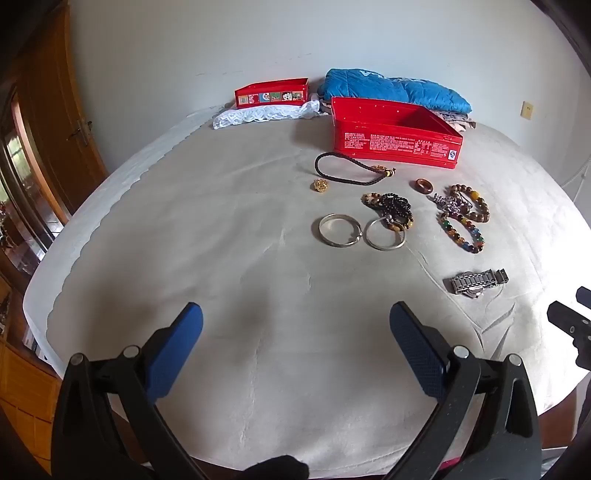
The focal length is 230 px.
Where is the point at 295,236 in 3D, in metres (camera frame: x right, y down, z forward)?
(-0.002, -0.007, 0.246)

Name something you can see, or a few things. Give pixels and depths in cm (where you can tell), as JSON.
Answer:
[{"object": "open red tin", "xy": [395, 134], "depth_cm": 32.4}, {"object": "red tin lid", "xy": [272, 92], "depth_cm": 57.6}, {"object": "black cord bracelet", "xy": [349, 169]}, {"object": "steel watch", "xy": [478, 283], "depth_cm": 17.5}, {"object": "brown ring", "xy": [424, 185]}, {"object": "wooden door", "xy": [55, 110]}]

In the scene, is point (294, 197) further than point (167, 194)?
No

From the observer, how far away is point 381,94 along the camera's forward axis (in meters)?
0.500

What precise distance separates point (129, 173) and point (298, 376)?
589mm

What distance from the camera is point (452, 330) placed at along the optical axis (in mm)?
155

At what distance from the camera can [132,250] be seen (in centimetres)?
25.2

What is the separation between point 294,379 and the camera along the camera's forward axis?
14.7 centimetres

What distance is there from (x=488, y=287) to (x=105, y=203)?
0.658 m

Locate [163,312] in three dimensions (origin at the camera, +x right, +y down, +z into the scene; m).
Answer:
(-0.132, 0.069, 0.190)

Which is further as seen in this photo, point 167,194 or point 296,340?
point 167,194

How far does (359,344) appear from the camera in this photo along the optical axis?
161 millimetres

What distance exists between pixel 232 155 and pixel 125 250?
268 millimetres

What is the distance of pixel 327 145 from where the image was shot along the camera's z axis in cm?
40.8

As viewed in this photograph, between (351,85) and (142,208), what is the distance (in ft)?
1.970

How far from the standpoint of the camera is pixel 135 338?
16.9 centimetres

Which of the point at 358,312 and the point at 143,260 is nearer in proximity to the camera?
the point at 358,312

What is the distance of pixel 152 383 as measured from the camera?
0.176 feet
